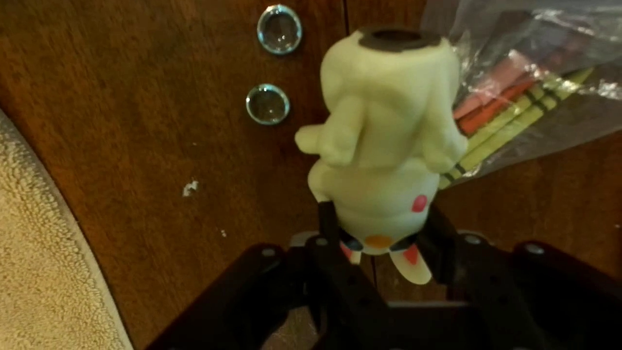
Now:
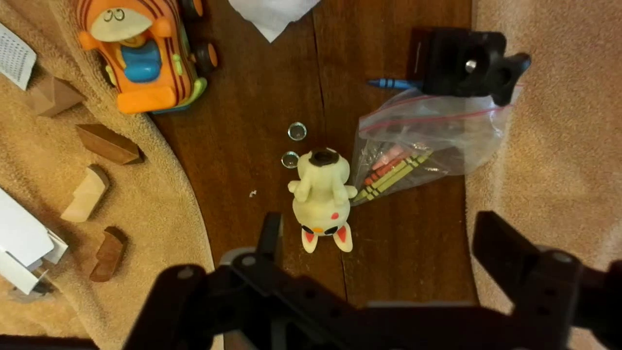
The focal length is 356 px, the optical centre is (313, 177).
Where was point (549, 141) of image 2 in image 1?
out of view
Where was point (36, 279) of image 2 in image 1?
out of view
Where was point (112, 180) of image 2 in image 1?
out of view
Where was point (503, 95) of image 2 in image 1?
out of view
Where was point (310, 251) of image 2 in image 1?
hidden
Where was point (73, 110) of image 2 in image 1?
out of view
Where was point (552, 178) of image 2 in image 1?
out of view
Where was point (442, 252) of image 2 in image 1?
hidden
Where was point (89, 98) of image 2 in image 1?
out of view
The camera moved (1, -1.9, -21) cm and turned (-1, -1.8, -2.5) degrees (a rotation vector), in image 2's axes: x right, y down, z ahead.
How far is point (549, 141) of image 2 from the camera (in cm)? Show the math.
Same point in image 1: out of view, so can't triangulate
Depth by eye ~ 36.0 cm
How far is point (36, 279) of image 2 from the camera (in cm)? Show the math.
Same point in image 1: out of view, so can't triangulate
Depth by eye ~ 34.2 cm
